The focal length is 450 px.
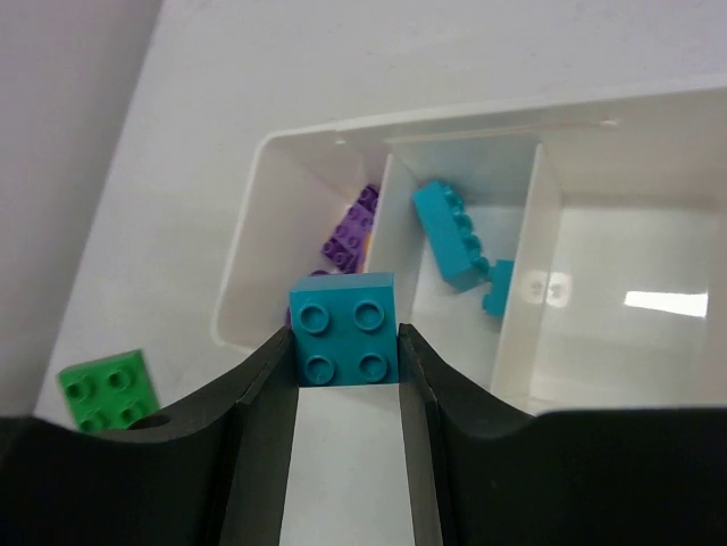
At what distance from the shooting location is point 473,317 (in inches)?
11.02

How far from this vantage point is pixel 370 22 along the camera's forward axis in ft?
1.311

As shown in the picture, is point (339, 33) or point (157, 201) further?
point (157, 201)

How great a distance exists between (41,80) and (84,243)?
0.745 ft

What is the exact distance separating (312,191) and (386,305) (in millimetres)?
218

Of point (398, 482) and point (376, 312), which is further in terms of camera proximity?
point (398, 482)

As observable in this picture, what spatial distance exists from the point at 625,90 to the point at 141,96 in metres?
0.638

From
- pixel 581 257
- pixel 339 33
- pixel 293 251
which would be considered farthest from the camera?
pixel 339 33

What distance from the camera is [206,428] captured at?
0.068 metres

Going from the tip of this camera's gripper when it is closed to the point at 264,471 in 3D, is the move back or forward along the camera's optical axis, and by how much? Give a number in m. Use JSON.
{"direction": "back", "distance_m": 0.057}

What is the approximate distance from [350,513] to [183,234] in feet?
1.096

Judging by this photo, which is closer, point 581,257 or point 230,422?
point 230,422

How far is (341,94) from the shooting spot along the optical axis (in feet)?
1.309

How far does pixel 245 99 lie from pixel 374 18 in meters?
0.164

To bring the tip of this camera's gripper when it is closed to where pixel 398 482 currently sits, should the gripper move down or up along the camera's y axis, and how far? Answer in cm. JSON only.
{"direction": "down", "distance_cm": 11.4}

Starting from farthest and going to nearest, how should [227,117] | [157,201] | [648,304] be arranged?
[157,201] → [227,117] → [648,304]

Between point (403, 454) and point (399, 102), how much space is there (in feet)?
0.864

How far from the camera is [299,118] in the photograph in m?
0.424

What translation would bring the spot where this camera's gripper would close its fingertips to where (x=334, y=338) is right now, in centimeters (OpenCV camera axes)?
(-0.4, -0.1, -1.8)

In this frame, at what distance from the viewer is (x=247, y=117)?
471 millimetres

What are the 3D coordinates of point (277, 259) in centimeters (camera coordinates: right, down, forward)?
(-6.1, -1.1, 31.3)

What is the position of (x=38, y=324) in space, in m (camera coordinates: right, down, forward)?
(-0.468, 0.069, 0.634)

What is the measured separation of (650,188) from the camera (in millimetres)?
227

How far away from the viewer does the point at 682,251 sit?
0.228 m

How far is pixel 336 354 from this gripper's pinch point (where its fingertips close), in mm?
18

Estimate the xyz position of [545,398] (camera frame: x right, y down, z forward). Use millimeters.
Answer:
(100, 68, 249)

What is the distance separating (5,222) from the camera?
589 mm
